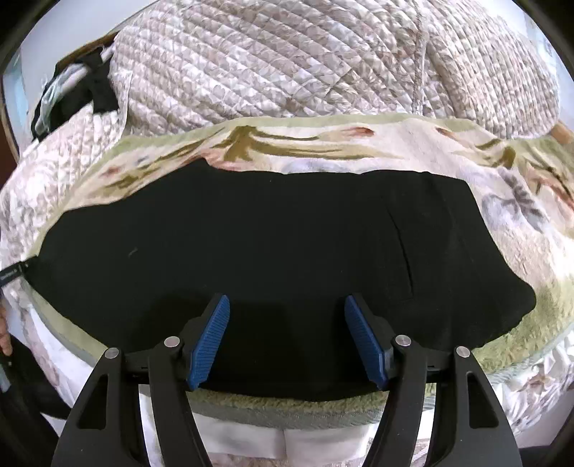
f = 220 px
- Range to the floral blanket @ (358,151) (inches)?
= 10.7
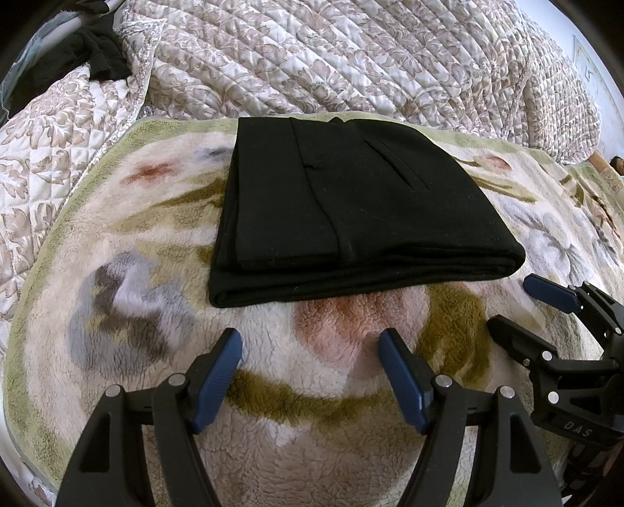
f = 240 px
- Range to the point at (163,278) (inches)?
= 5.1
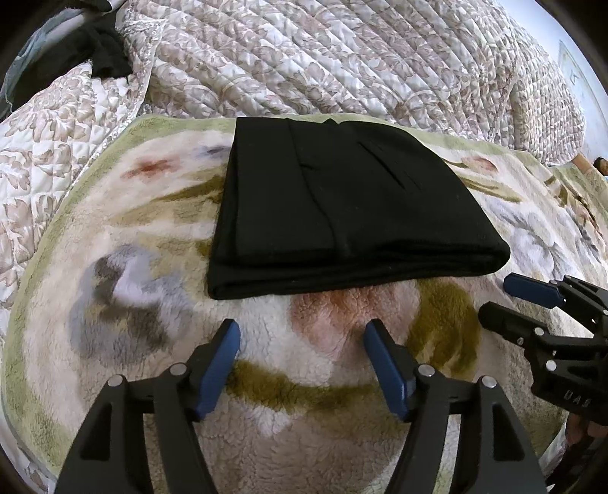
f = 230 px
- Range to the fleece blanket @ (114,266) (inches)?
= 4.9
